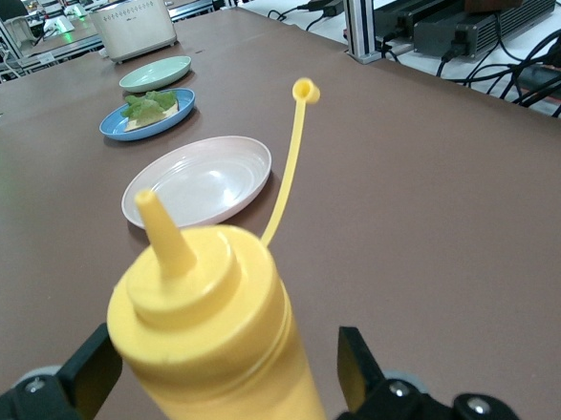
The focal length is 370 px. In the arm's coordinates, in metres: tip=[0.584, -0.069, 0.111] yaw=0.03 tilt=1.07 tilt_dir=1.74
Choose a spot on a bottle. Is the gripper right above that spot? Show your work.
Bottle: pixel (201, 320)
Where the gripper would land: (233, 334)
Gap right in the picture: about 0.007 m, ignoring height (the point only appears left of the landing spot because of the viewpoint)
Gap up in the picture: about -0.031 m, ignoring height (the point only appears above the landing spot because of the viewpoint)
Picture right, in the arm's axes = (cos(yaw), sin(yaw)) = (cos(0.03), sin(0.03)) = (1.000, 0.030)
Picture up, in the arm's axes = (-sin(yaw), cos(yaw)) = (-0.030, 1.000)
Move = gap right * picture right + gap up * picture up = 0.007 * (1.000, 0.030) + (-0.031) * (-0.030, 1.000) = (0.008, -0.031) m
New position = tip + move = (0.584, -0.069) + (0.008, -0.031) = (0.592, -0.100) m
Length of the move = sqrt(0.008^2 + (-0.031)^2) = 0.032 m
Lined up (within 0.02 m)? 0.032 >= 0.02, so no
